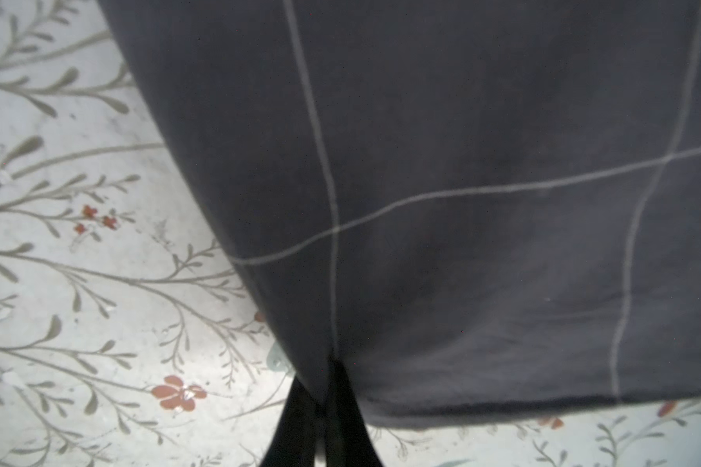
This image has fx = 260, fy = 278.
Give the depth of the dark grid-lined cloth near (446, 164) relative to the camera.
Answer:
Around 7.3 cm.
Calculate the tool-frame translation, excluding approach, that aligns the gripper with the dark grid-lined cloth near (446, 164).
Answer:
3.3 cm right and 7.0 cm up.
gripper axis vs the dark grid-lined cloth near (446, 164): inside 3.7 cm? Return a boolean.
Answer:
False
